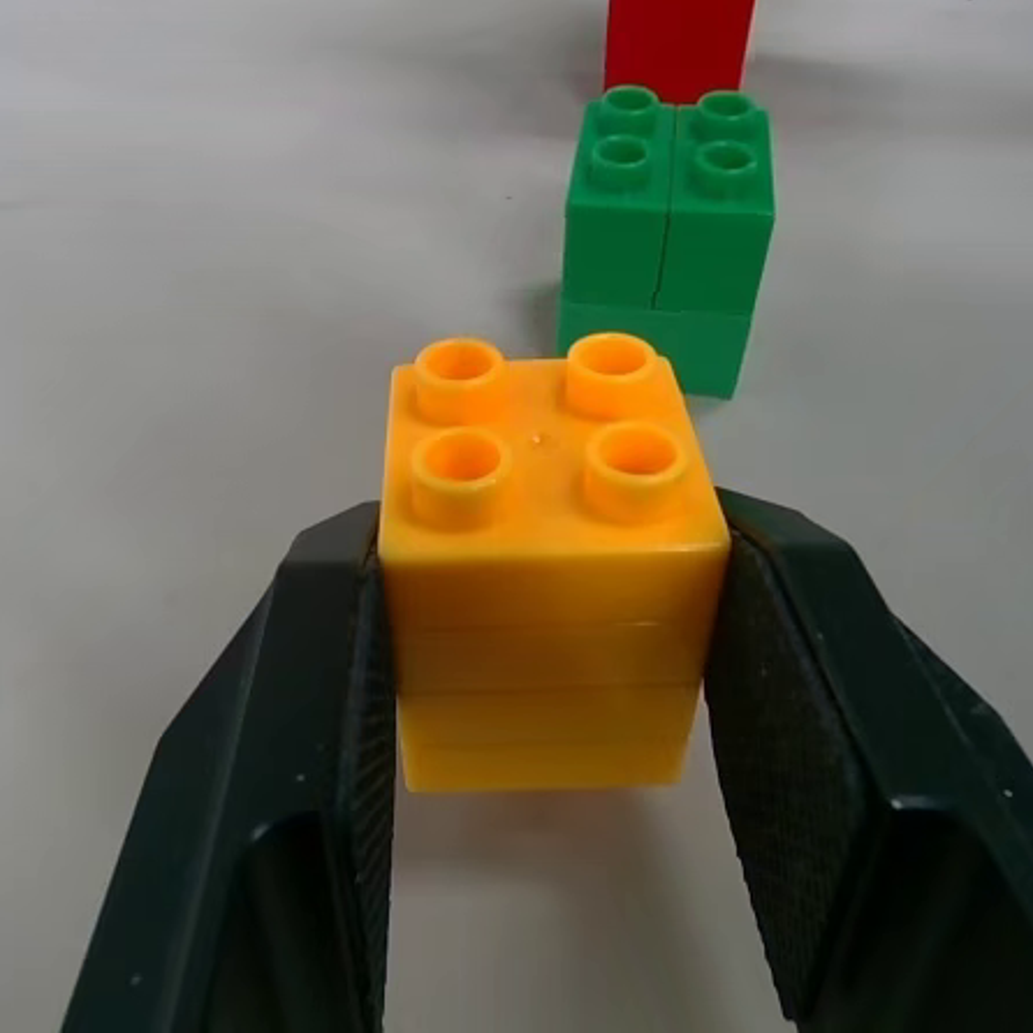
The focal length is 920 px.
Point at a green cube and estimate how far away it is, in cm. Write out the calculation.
Location: (621, 170)
Opposite edges: (567, 191), (669, 199)
Size in the image = √((669 − 567)² + (199 − 191)²) = 102 px
True size ≈ 1.6 cm
Distance from the camera = focal length × true size ÷ size in the image = 920 × 1.6 ÷ 102 = 14.4 cm
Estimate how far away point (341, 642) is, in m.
0.068
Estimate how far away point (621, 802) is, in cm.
9.9
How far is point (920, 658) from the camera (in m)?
0.064
